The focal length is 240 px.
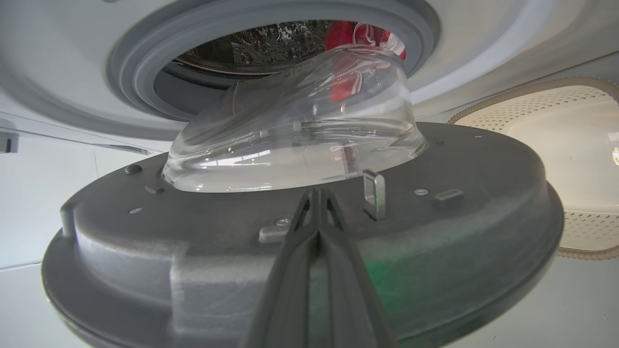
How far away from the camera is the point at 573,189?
357 millimetres

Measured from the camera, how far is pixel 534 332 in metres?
0.404

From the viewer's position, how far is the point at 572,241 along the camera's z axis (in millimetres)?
355

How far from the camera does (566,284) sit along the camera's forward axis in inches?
14.40
